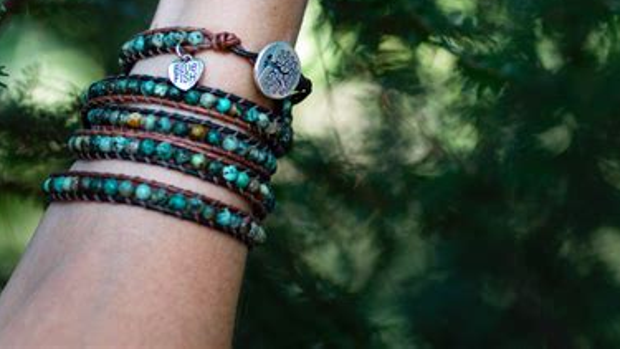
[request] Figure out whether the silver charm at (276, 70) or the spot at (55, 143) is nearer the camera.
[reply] The silver charm at (276, 70)
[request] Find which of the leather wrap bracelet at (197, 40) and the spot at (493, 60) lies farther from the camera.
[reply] The spot at (493, 60)
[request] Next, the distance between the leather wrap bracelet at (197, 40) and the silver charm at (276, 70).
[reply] 1.0 in
